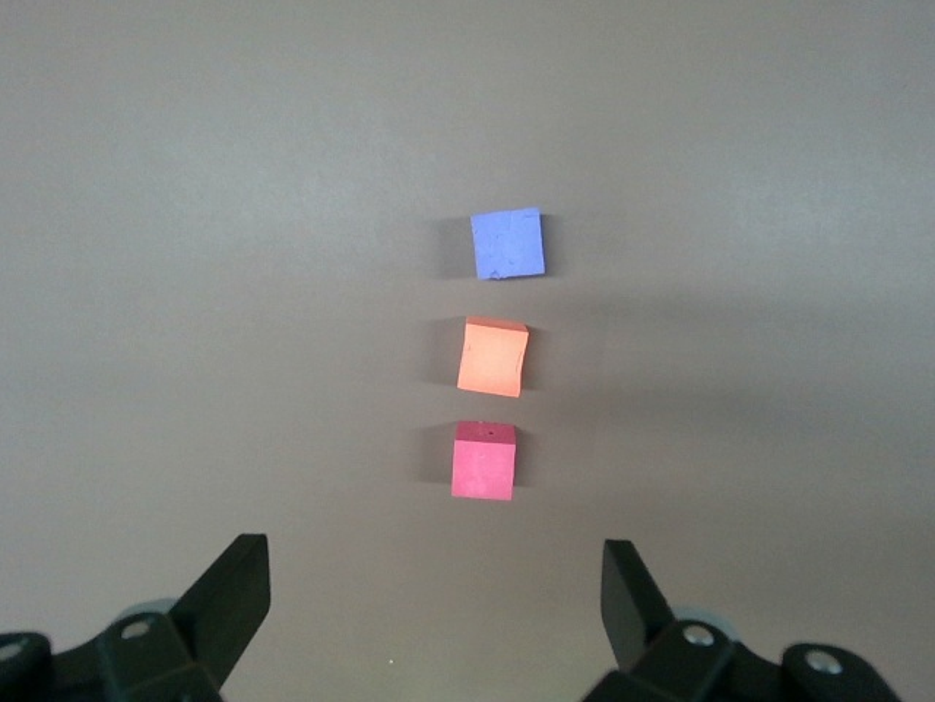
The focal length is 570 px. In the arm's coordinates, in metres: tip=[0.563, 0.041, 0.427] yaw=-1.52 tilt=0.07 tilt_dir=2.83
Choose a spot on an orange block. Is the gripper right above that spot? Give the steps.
Orange block: at (494, 357)
Spot straight below the gripper: (471, 362)
Error right in the image ≈ 0.021 m
Error up in the image ≈ 0.004 m
Image right, in the arm's axes = (cos(yaw), sin(yaw)) = (cos(-1.52), sin(-1.52)) = (0.051, -0.999)
Image up, in the arm's axes = (-sin(yaw), cos(yaw)) = (0.999, 0.051)
Move = error right * image right + error up * image up = 0.021 * (0.051, -0.999) + 0.004 * (0.999, 0.051) = (0.005, -0.021) m
Goal = tip + move = (0.563, 0.041) + (0.005, -0.021) = (0.568, 0.020) m
Length of the move = sqrt(0.005^2 + (-0.021)^2) = 0.022 m
Lined up (within 0.02 m)? 0.022 >= 0.02, so no
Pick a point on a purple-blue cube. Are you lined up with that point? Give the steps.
Purple-blue cube: at (507, 243)
Spot straight below the gripper: (471, 362)
Error right in the image ≈ 0.035 m
Error up in the image ≈ 0.109 m
Image right, in the arm's axes = (cos(yaw), sin(yaw)) = (cos(-1.52), sin(-1.52)) = (0.051, -0.999)
Image up, in the arm's axes = (-sin(yaw), cos(yaw)) = (0.999, 0.051)
Move = error right * image right + error up * image up = 0.035 * (0.051, -0.999) + 0.109 * (0.999, 0.051) = (0.111, -0.029) m
Goal = tip + move = (0.563, 0.041) + (0.111, -0.029) = (0.674, 0.012) m
Length of the move = sqrt(0.111^2 + (-0.029)^2) = 0.115 m
Lined up (within 0.02 m)? 0.115 >= 0.02, so no
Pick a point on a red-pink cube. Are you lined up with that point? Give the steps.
Red-pink cube: at (484, 461)
Spot straight below the gripper: (471, 362)
Error right in the image ≈ 0.010 m
Error up in the image ≈ -0.099 m
Image right, in the arm's axes = (cos(yaw), sin(yaw)) = (cos(-1.52), sin(-1.52)) = (0.051, -0.999)
Image up, in the arm's axes = (-sin(yaw), cos(yaw)) = (0.999, 0.051)
Move = error right * image right + error up * image up = 0.010 * (0.051, -0.999) + (-0.099) * (0.999, 0.051) = (-0.098, -0.015) m
Goal = tip + move = (0.563, 0.041) + (-0.098, -0.015) = (0.465, 0.026) m
Length of the move = sqrt((-0.098)^2 + (-0.015)^2) = 0.099 m
Lined up (within 0.02 m)? 0.099 >= 0.02, so no
